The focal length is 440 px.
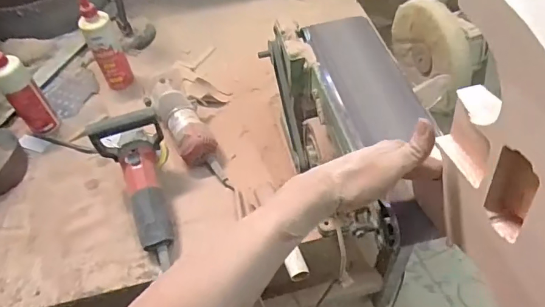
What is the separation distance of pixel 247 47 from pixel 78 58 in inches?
16.89

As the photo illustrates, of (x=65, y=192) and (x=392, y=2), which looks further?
(x=392, y=2)

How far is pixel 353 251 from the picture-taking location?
1.364 meters

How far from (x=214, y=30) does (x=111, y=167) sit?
50.7cm

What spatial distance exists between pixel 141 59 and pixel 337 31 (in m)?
0.590

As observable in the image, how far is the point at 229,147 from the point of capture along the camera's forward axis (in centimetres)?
90.7

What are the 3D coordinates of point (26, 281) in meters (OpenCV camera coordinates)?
(-0.431, 0.224, 0.762)

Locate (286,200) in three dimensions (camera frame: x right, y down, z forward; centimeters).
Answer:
(1.3, 4.2, 39.6)

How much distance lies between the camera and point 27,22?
1.113m

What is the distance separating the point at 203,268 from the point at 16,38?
1.061 m

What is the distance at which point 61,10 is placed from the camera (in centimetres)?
115.7

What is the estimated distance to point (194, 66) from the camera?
3.528 feet

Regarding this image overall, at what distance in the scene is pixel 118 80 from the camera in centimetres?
100.6

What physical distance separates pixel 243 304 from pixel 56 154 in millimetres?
747

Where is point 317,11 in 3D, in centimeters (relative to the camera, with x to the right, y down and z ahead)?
(12.3, -38.4, 117.7)

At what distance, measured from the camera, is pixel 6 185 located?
871 mm

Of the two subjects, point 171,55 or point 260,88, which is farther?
point 171,55

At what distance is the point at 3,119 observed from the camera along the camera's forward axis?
3.162 ft

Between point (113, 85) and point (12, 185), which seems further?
point (113, 85)

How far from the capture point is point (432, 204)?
47.1cm

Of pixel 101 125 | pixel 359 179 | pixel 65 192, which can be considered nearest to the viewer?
pixel 359 179

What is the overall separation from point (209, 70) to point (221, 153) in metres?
0.270

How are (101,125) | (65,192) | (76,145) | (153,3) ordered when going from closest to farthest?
(101,125), (65,192), (76,145), (153,3)
